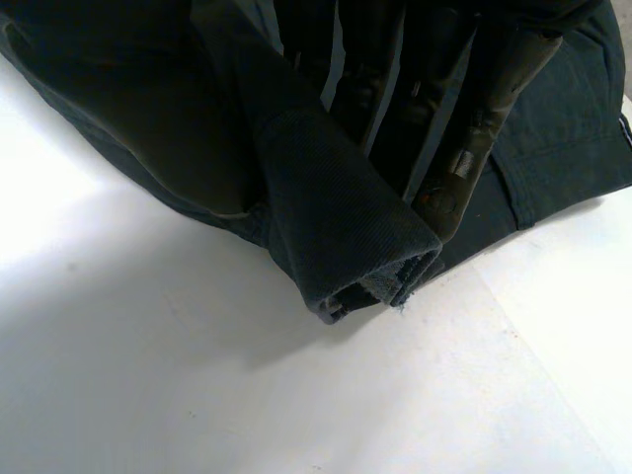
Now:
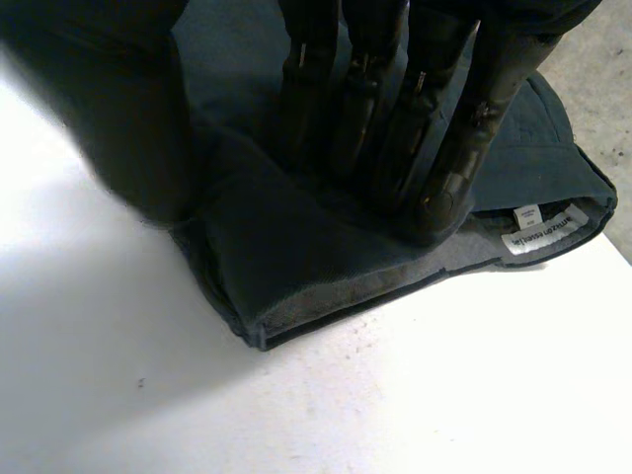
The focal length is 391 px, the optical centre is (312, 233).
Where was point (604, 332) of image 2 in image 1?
out of view
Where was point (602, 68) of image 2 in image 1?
out of view
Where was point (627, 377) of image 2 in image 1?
out of view
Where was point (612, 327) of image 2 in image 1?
out of view
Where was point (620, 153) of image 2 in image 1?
out of view
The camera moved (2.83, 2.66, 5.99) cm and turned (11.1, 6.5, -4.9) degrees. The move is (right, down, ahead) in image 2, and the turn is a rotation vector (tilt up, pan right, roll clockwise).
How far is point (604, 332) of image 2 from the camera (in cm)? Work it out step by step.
Match in image 1: out of view, so can't triangulate
Depth ≈ 29.9 cm
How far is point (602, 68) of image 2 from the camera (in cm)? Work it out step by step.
Match in image 1: out of view, so can't triangulate
Depth ≈ 53.1 cm
